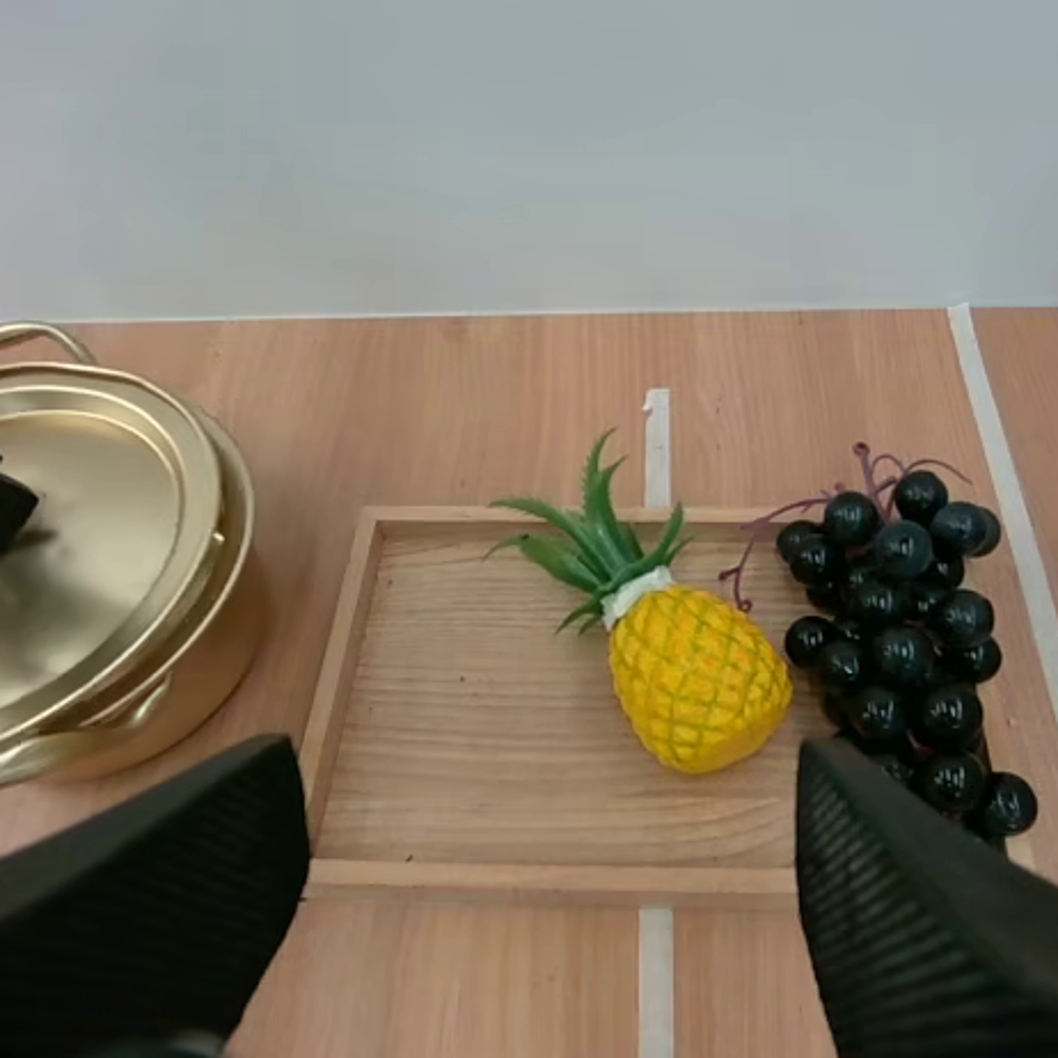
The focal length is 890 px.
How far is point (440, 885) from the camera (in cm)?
30.1
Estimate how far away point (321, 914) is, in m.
0.318
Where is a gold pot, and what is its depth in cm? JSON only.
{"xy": [72, 653], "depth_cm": 30.0}
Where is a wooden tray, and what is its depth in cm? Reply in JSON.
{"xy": [477, 766], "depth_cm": 33.9}
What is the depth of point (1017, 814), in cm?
29.1
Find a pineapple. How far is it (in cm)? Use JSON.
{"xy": [701, 685], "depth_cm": 29.4}
